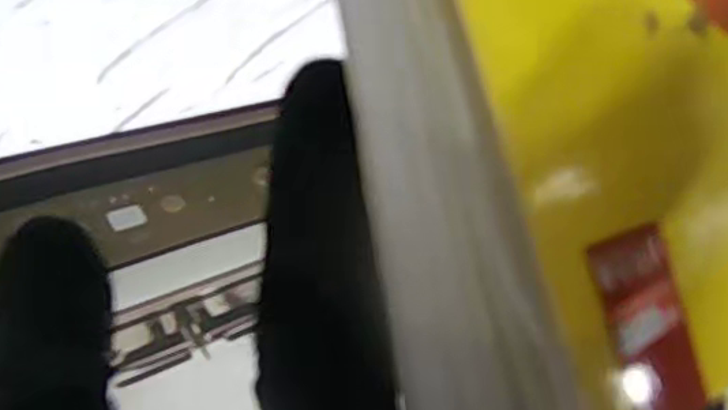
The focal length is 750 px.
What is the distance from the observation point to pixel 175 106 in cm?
42.2

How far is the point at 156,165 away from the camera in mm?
463

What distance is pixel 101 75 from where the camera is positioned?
36.9 centimetres

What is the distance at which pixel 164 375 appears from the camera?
0.47m

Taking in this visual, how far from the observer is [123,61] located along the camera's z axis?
14.57 inches

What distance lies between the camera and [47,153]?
396mm

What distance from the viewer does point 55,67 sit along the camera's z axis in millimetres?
346
